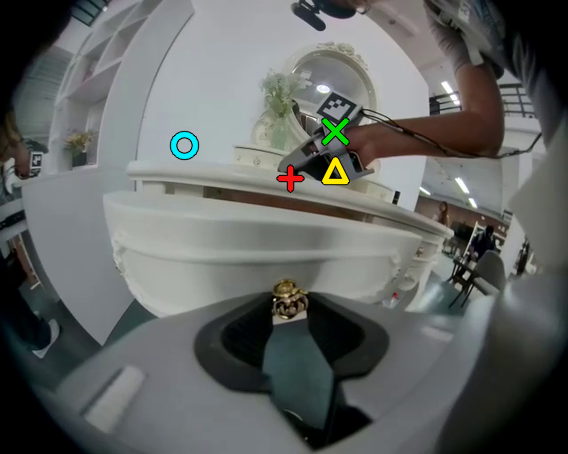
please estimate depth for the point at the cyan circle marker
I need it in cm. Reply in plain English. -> Depth: 48.7 cm.
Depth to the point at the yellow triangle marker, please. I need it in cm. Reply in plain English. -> Roughly 23.8 cm from the viewpoint.
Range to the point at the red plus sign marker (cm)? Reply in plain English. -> It's 18.5 cm away.
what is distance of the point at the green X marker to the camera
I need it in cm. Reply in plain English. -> Its depth is about 18.6 cm.
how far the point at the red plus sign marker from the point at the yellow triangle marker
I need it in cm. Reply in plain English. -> About 10.9 cm apart.
